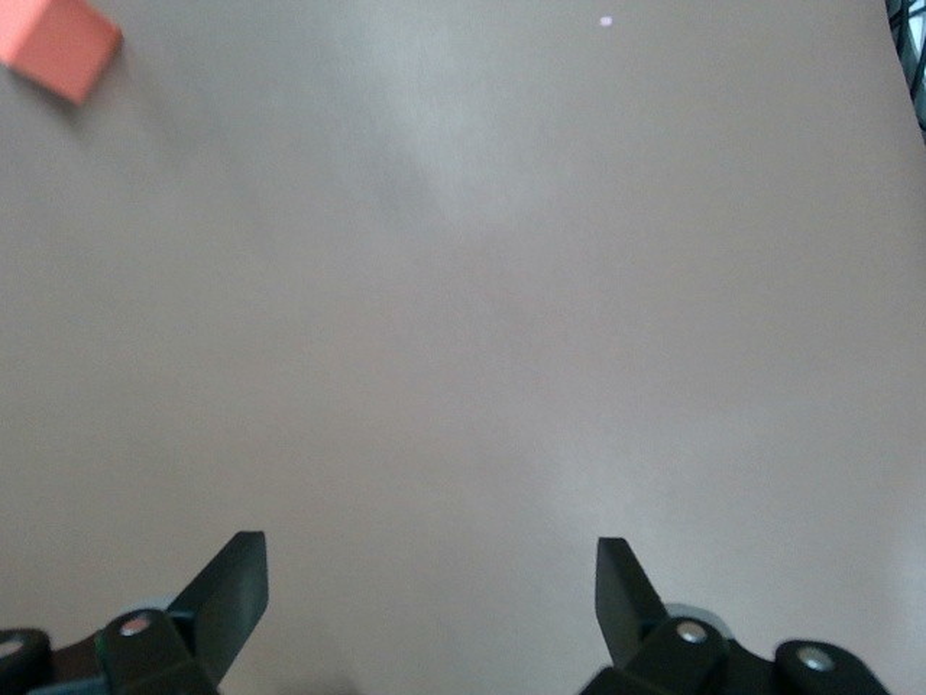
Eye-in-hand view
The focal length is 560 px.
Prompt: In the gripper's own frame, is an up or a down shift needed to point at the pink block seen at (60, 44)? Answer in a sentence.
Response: Shift up.

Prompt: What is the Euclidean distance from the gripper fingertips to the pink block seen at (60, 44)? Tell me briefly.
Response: approx 41.1 cm

